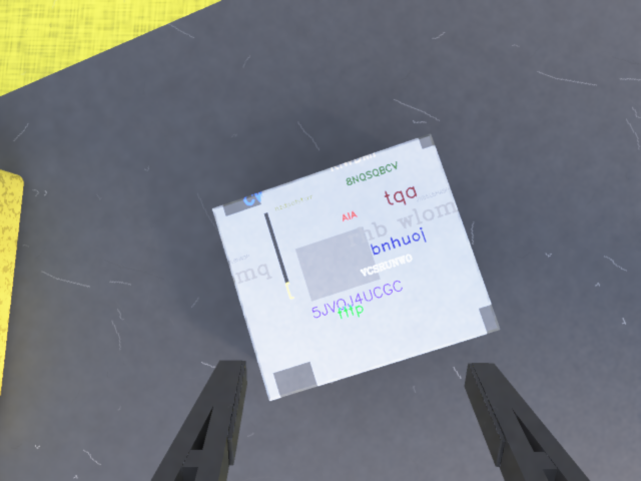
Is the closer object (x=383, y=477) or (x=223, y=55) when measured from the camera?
(x=383, y=477)

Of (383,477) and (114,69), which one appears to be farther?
(114,69)

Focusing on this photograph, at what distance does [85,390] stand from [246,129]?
120 mm

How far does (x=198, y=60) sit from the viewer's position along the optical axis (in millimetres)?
220

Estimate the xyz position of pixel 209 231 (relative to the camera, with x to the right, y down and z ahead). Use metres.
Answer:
(-0.043, -0.003, 0.213)

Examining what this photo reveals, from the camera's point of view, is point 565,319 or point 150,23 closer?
point 565,319

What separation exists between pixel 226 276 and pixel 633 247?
5.86 inches

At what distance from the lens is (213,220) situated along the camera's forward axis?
21.3cm

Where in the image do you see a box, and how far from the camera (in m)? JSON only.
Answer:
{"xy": [354, 269], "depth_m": 0.166}

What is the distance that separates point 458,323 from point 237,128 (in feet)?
0.374

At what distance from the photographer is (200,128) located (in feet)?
0.713

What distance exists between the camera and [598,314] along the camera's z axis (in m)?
0.193

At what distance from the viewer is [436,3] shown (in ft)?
0.691

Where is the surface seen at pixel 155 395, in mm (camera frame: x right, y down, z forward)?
(-63, 59, 210)

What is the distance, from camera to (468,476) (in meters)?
0.194

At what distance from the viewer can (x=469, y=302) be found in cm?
16.2

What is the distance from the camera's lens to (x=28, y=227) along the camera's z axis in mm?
222

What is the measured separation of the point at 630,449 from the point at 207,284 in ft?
0.531
